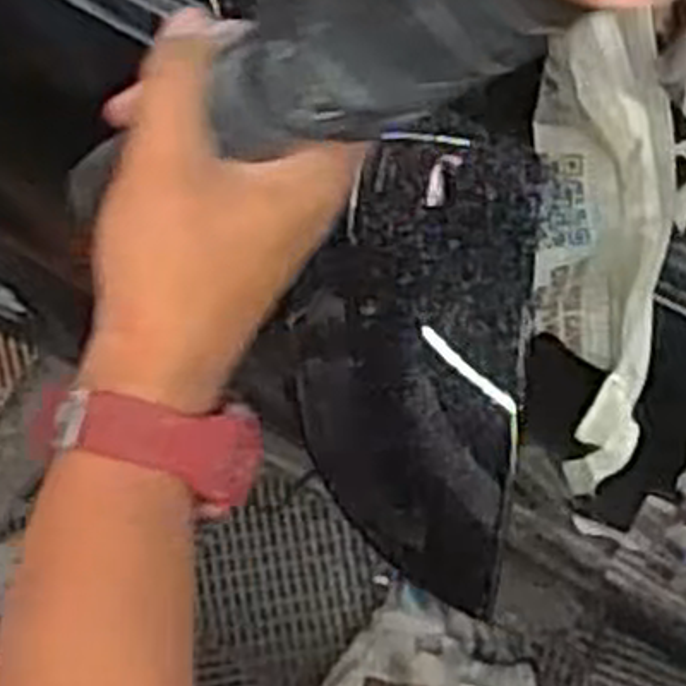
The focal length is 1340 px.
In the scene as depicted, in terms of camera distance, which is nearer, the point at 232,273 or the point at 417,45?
the point at 417,45

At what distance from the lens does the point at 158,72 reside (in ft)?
1.494

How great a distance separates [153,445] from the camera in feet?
1.504

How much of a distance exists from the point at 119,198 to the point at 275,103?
0.064m

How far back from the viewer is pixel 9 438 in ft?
5.215

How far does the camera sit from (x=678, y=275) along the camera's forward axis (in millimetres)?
661

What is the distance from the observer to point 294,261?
1.548ft

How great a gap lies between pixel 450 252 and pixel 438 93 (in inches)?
4.74

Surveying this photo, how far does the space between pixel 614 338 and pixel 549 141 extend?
0.136 meters

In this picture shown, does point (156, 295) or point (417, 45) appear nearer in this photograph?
point (417, 45)

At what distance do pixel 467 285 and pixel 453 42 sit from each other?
0.145 meters

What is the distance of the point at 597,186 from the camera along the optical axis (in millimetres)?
560

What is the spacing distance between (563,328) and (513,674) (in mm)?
903

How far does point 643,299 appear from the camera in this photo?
64.3cm

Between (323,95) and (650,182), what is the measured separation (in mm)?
202

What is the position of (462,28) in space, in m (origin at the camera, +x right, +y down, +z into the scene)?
(0.035, -0.093, 0.394)

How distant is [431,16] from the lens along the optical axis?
1.289 feet

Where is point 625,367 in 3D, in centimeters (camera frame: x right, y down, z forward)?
(14.2, 1.2, 67.5)

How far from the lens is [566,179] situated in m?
0.564

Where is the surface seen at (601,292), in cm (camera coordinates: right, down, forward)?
(12.4, -2.4, 64.2)
